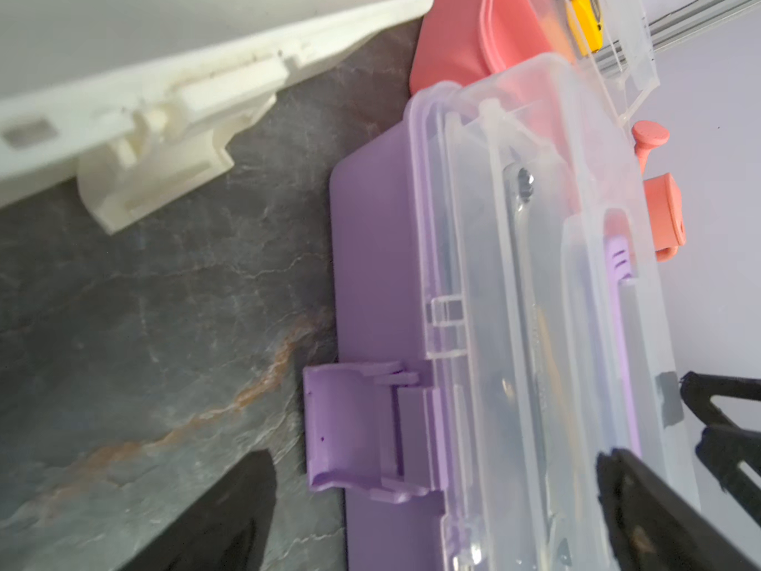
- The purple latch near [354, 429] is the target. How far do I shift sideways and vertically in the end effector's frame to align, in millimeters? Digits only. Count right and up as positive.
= (-31, -42)
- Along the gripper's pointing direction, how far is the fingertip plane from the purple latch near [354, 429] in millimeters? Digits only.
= 48
